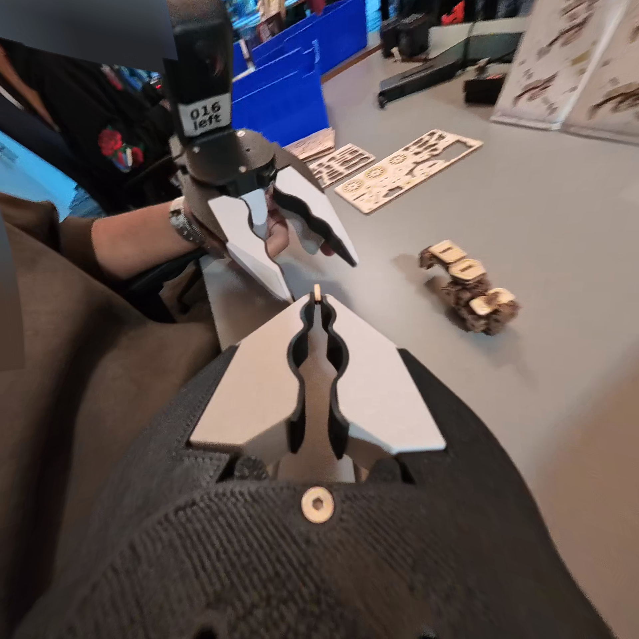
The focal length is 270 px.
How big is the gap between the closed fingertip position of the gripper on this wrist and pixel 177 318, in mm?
1516

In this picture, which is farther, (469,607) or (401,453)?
(401,453)

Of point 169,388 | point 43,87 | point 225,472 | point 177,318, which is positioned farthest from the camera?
point 177,318

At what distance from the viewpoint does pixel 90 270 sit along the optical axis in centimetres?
33.5

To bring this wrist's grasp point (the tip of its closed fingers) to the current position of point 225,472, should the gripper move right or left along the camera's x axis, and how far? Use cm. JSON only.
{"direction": "left", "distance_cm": 2.1}

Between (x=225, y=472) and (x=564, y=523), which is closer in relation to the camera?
(x=225, y=472)

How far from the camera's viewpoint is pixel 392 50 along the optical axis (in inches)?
25.39

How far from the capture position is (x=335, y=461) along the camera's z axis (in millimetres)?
179

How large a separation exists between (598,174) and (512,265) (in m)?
0.13

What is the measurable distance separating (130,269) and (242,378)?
36.7 centimetres

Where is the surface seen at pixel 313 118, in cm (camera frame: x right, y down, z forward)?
(-1.1, -37.2, 49.8)

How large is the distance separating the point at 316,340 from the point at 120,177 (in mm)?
1106

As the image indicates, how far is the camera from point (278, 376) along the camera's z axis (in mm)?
82

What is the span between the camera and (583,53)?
26.2 cm

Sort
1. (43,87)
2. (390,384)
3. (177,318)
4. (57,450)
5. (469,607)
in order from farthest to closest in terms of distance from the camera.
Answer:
(177,318) → (43,87) → (57,450) → (390,384) → (469,607)

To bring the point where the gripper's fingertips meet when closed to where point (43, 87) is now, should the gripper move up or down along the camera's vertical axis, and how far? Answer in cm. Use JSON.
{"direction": "up", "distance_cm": 64.8}

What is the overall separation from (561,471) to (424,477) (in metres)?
0.14

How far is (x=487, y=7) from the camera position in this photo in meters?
1.71

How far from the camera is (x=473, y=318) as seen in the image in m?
0.19

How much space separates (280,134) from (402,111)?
8.80 inches

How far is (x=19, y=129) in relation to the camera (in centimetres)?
82.7

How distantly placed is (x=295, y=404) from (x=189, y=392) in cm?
3.1

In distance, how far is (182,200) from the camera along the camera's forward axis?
0.32 m

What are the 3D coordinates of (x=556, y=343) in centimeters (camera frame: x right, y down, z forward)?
(15.5, 1.6, 17.6)

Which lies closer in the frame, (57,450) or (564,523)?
(564,523)

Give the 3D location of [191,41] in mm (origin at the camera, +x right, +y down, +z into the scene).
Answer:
(-72, -157, 151)

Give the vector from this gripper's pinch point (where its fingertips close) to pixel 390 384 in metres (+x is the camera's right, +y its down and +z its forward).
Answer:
(0.021, 0.034, -0.073)
